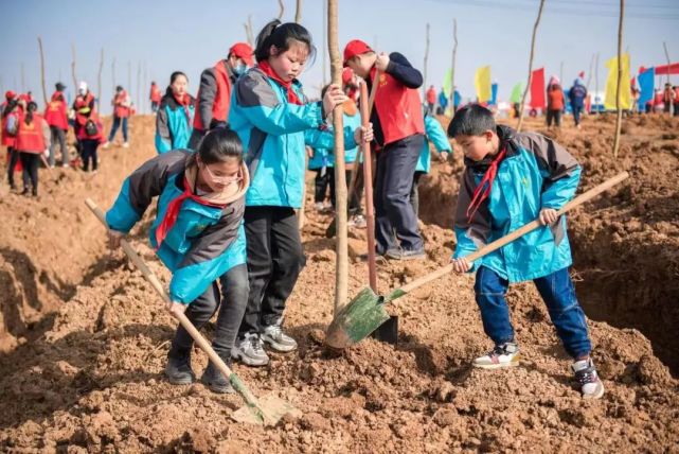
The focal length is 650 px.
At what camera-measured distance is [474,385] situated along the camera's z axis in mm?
3701

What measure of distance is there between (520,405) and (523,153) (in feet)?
4.46

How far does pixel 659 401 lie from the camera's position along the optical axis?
347 cm

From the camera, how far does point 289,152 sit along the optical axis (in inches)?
152

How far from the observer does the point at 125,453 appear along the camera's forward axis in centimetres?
313

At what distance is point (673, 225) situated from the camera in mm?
6148

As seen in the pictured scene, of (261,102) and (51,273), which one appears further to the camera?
(51,273)

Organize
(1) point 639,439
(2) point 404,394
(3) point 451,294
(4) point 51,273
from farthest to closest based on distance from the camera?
(4) point 51,273 → (3) point 451,294 → (2) point 404,394 → (1) point 639,439

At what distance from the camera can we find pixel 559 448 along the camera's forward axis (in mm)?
3135

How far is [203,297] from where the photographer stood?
3.56 metres

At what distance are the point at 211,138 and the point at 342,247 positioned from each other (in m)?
1.16

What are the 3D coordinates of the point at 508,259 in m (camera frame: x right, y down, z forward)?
(0.95, 0.18, 3.64)

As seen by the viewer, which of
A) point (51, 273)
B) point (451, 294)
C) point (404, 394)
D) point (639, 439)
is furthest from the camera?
point (51, 273)

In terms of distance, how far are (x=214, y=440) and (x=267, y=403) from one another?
0.46 meters

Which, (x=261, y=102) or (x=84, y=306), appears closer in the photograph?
(x=261, y=102)

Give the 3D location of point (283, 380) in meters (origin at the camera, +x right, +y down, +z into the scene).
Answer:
(-0.34, 0.92, 3.90)

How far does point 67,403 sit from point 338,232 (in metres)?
1.99

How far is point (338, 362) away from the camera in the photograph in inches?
155

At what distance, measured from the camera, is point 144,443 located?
318 centimetres

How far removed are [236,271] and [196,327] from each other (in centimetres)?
44

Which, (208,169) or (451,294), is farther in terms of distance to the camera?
(451,294)

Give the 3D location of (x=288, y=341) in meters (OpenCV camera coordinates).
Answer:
(-0.33, 0.74, 4.23)

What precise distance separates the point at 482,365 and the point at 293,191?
1.50 metres
